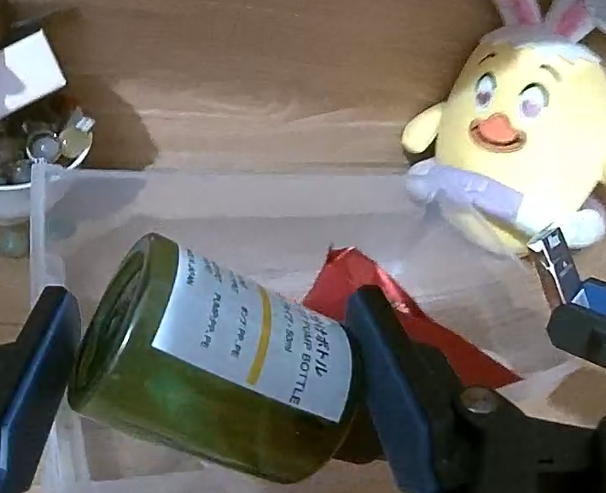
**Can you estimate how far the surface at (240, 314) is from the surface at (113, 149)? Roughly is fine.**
approximately 31 centimeters

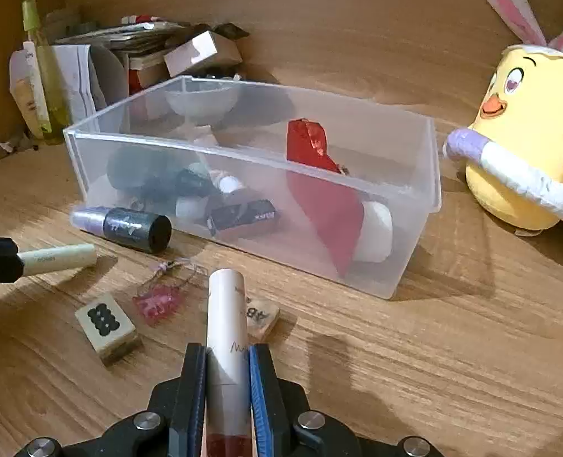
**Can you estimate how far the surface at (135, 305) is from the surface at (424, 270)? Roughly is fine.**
approximately 20 centimeters

